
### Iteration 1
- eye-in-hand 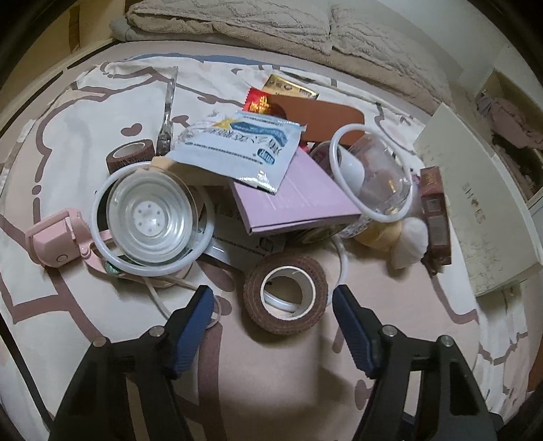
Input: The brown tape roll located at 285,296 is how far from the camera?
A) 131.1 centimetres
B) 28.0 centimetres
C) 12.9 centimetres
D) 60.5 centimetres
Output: C

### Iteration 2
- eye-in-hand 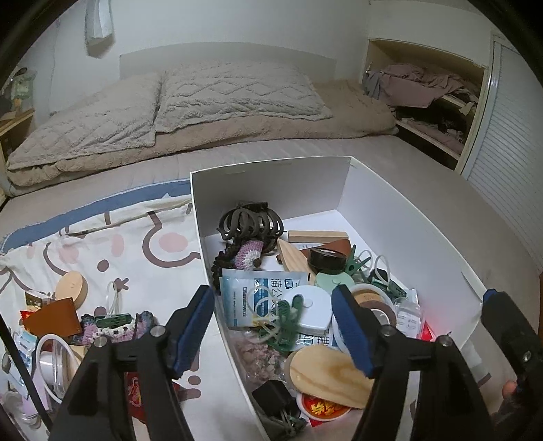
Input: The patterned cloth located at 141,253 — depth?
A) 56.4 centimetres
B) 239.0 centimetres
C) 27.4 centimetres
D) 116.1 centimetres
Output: C

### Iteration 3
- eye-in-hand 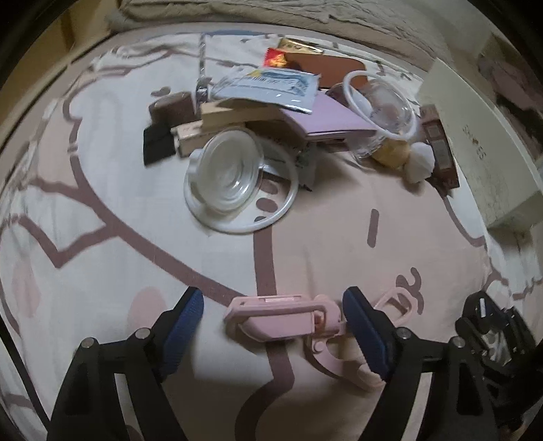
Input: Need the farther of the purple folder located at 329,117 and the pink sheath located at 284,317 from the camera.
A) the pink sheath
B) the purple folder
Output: B
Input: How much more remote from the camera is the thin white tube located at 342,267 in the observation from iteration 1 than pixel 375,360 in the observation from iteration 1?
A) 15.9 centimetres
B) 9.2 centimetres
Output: B
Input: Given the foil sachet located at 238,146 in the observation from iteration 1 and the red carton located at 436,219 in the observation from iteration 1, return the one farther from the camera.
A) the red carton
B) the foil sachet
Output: A
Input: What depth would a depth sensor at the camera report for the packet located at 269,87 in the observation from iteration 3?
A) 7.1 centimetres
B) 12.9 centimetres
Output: B
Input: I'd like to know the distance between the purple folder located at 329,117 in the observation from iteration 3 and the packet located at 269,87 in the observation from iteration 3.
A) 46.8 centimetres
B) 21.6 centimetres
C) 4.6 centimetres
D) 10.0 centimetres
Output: C
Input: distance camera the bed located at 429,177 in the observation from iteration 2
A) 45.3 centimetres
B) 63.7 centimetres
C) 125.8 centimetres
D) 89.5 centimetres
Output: B
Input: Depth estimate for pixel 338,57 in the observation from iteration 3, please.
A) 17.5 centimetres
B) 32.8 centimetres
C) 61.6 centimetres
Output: A
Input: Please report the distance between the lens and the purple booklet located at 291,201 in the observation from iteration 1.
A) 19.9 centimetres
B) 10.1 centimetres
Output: B
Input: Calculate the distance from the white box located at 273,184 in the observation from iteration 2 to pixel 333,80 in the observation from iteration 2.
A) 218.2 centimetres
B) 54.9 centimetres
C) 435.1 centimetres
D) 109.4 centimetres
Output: D
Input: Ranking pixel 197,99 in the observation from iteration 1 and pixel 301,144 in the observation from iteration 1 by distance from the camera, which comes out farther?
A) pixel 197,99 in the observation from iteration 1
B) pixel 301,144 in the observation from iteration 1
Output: A
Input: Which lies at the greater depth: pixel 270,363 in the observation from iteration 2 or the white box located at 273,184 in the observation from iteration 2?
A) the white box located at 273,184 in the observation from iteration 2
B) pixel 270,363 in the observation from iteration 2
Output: A
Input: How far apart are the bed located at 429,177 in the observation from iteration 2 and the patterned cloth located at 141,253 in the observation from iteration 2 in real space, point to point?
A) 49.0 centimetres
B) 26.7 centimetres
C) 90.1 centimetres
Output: C
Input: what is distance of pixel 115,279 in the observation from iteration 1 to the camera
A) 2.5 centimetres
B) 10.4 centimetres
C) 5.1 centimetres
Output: B
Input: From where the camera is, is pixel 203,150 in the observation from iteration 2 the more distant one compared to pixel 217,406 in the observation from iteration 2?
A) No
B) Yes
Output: B
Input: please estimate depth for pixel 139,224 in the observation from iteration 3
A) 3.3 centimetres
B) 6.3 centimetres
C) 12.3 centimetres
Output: C
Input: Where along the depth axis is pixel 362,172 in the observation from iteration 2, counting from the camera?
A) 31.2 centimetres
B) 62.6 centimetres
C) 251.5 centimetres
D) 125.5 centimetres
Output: A
